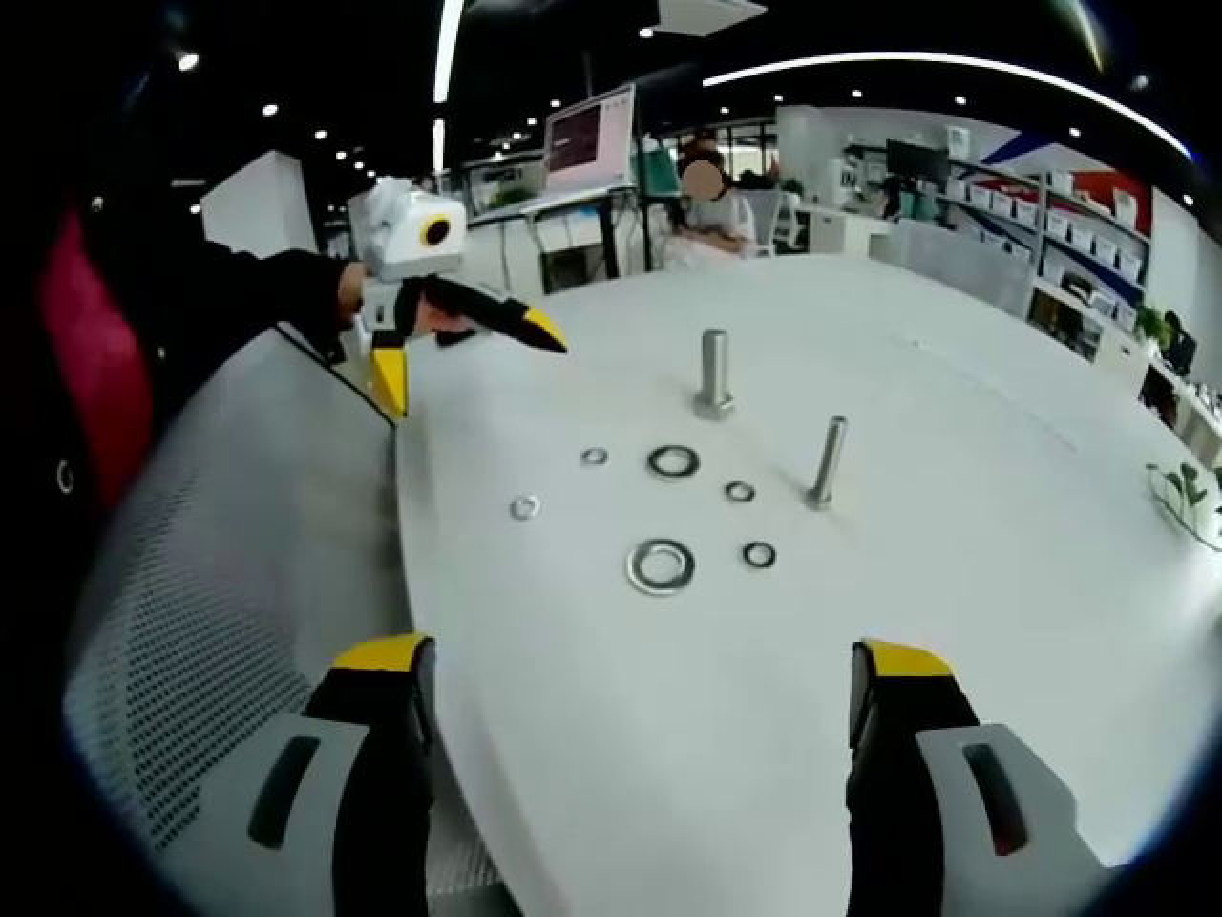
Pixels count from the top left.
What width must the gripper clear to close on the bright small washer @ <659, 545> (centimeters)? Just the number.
3.5

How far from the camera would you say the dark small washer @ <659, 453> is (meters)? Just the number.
0.278

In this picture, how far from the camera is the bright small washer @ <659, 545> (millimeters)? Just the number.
217

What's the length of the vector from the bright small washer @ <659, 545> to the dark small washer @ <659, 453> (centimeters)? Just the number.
8.0

